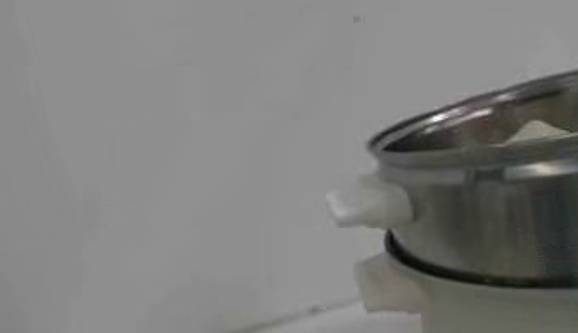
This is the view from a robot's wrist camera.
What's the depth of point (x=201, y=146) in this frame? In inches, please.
25.4in
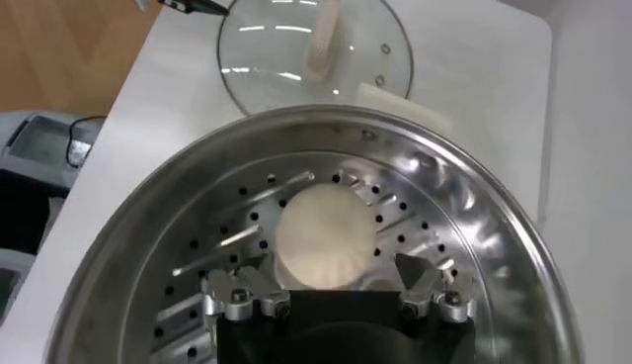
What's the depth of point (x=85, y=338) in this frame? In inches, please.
6.9in
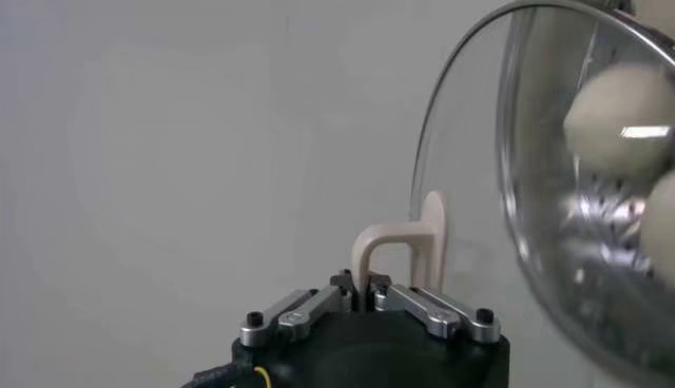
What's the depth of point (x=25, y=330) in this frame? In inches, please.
23.9in
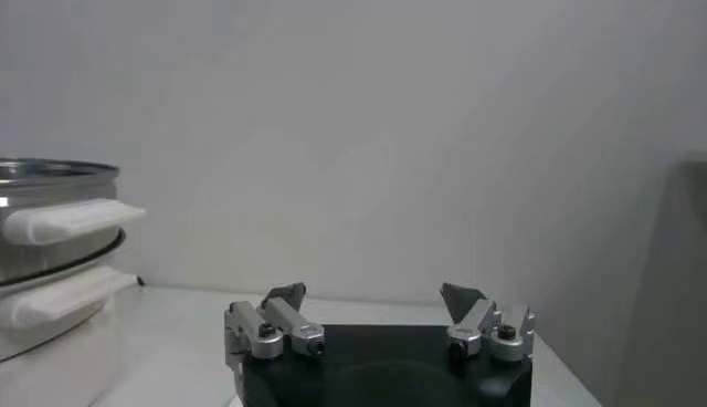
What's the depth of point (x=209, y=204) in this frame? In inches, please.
23.4in
